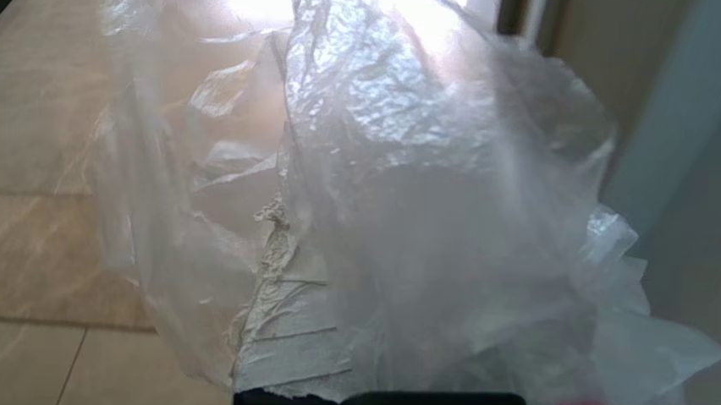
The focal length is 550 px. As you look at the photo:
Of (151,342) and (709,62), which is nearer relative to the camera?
(709,62)

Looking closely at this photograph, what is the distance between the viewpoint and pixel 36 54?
4.058ft

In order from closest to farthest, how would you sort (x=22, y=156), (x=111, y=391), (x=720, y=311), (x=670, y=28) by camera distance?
(x=670, y=28) → (x=720, y=311) → (x=111, y=391) → (x=22, y=156)

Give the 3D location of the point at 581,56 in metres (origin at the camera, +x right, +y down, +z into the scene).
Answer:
(0.150, -0.101, 0.383)

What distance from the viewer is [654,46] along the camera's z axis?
37.8cm

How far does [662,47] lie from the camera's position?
37.8 cm

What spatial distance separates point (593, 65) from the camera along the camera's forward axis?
389 mm

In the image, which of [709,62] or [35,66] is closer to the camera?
[709,62]

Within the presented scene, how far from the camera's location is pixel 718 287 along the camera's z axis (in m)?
0.437

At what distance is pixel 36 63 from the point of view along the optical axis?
47.71 inches

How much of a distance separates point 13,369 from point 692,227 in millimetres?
850

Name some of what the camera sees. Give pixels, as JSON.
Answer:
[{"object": "trash bag", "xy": [404, 138]}]

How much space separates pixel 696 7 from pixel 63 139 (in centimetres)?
106.8

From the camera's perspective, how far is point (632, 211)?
0.515 m

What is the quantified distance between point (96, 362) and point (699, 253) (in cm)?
73.9

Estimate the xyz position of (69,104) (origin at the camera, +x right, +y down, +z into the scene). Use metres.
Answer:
(-0.633, -0.213, 1.115)

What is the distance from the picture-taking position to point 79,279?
2.776 feet

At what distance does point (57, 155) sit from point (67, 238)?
22.0 centimetres
